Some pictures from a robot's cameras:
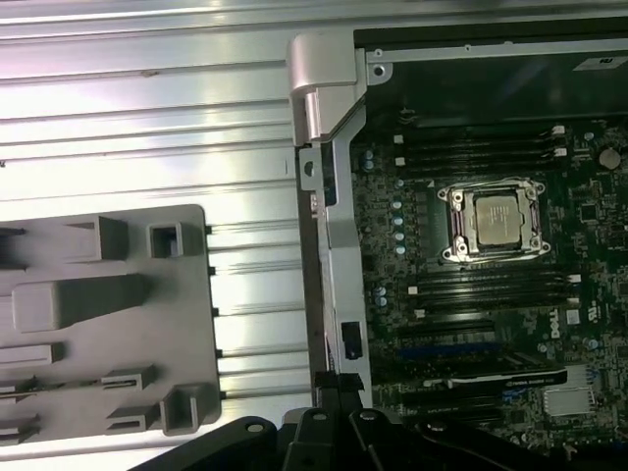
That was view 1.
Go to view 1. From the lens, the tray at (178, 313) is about 0.37 metres away.
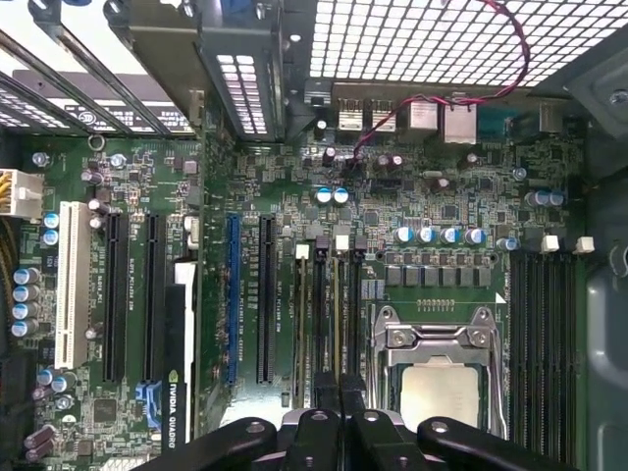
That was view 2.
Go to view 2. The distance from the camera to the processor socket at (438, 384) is 0.21 metres.
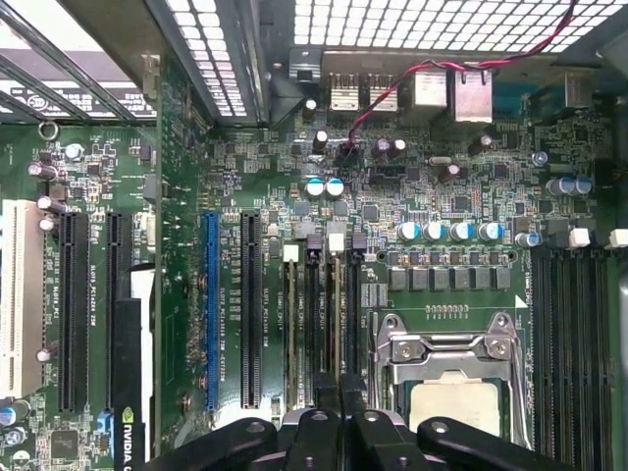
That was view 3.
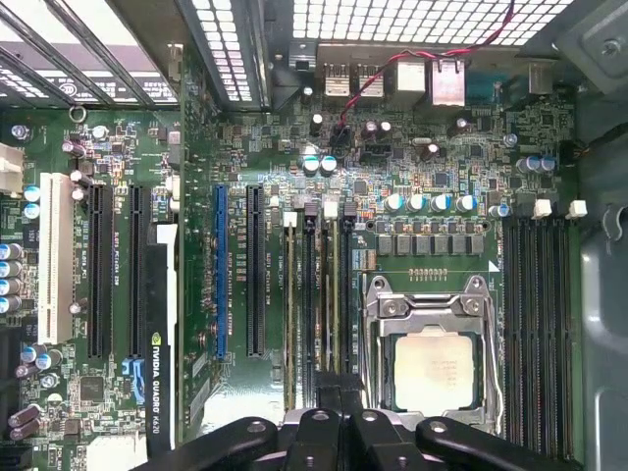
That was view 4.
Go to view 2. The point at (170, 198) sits 0.22 metres from the camera.
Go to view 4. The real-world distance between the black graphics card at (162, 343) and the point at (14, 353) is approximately 0.11 metres.
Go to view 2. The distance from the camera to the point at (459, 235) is 0.22 metres.
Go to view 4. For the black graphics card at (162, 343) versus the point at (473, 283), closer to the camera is the black graphics card at (162, 343).
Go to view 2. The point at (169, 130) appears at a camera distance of 0.21 metres.
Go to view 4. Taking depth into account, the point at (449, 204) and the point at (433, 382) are 0.10 metres apart.
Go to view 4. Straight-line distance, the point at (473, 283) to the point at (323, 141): 0.12 metres.
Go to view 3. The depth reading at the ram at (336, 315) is 0.18 metres.
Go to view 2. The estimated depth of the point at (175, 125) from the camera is 0.20 metres.
